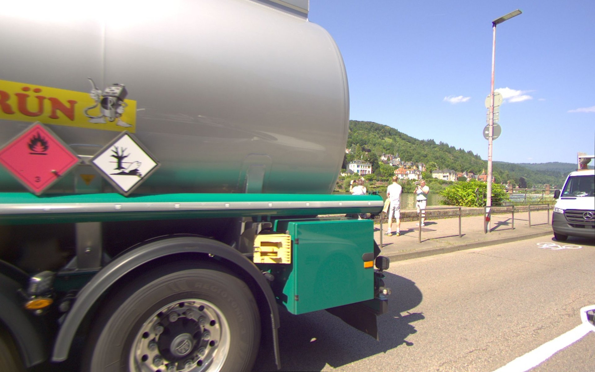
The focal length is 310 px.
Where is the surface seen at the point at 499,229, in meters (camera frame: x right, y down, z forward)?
(6.94, 1.36, 10.59)

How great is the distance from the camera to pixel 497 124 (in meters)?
10.4

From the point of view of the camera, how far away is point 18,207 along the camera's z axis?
1.47 m

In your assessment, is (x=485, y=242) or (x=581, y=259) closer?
(x=581, y=259)

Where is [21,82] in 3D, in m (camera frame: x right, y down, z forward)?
(-1.44, -0.53, 1.57)

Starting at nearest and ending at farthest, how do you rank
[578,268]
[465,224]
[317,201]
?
[317,201] → [578,268] → [465,224]

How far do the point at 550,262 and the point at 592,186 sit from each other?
20.7ft

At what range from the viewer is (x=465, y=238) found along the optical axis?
8.69m

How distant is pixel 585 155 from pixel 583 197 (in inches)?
158

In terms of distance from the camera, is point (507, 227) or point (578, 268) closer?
point (578, 268)

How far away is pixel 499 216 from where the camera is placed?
14.4 m

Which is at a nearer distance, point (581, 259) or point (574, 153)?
point (581, 259)

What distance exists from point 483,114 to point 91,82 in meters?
11.9

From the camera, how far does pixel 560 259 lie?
6.70m

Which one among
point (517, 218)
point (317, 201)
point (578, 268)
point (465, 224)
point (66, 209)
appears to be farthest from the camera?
point (517, 218)

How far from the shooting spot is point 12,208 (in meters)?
1.44

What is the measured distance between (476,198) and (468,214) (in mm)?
6260

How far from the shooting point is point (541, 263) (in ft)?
20.8

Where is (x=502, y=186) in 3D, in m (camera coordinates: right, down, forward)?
(12.56, -0.13, 18.90)

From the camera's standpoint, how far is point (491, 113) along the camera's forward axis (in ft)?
34.5

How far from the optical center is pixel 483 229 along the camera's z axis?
10303 millimetres

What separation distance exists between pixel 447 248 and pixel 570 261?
2.41 metres

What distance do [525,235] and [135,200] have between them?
12246 mm
